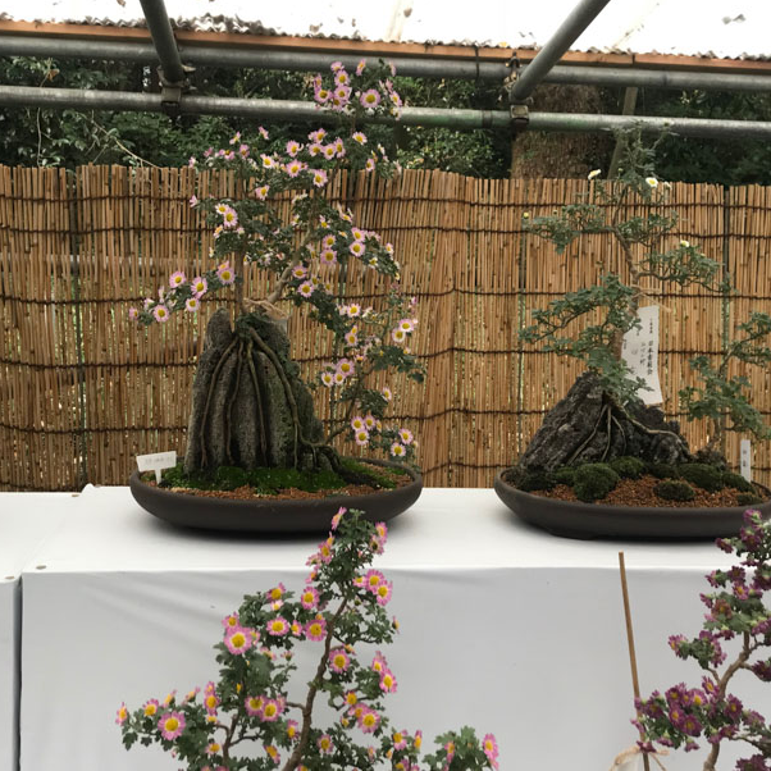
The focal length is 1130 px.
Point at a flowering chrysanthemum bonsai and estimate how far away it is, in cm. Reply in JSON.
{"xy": [283, 277], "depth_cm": 151.4}
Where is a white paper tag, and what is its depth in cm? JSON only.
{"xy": [644, 354], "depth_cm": 153.8}
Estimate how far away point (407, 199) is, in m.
2.08
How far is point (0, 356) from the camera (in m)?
2.02
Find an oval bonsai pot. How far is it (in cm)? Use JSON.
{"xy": [626, 516], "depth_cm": 135.8}
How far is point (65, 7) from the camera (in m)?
1.91
